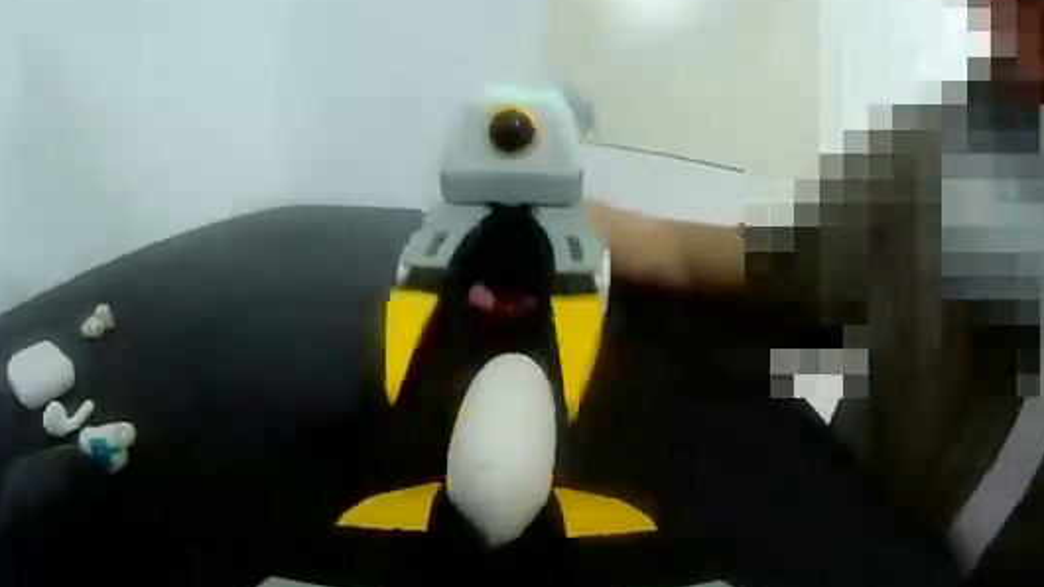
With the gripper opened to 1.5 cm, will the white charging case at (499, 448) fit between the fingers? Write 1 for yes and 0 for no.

0

